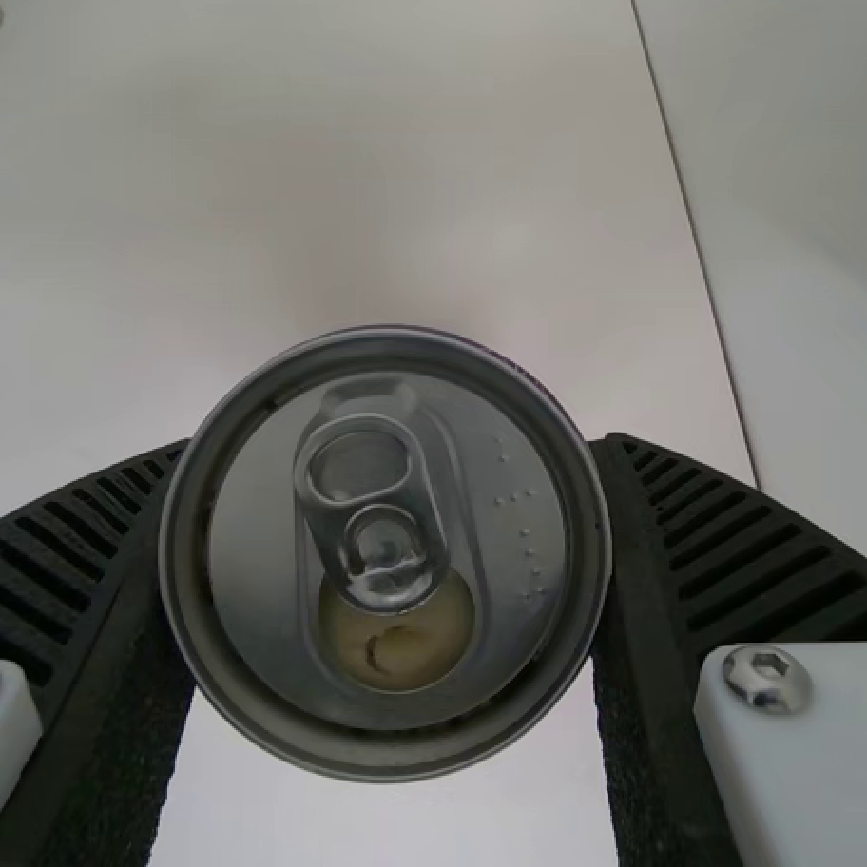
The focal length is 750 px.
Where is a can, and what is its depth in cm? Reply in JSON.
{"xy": [386, 554], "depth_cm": 8.5}
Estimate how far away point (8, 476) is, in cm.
24.7
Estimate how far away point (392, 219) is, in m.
0.258
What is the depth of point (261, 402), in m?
0.091
